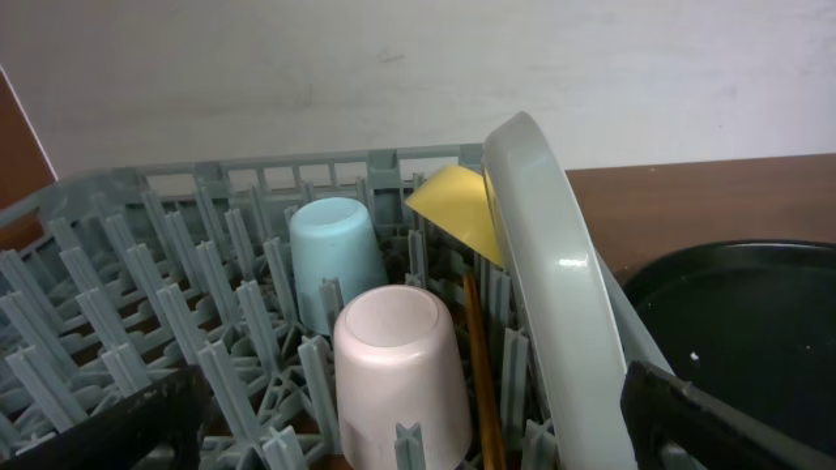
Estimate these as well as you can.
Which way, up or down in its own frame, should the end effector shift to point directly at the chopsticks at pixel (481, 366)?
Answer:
down
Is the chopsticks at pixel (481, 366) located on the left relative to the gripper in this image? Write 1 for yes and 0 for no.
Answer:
0
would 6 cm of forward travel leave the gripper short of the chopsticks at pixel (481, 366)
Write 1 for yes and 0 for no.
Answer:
1
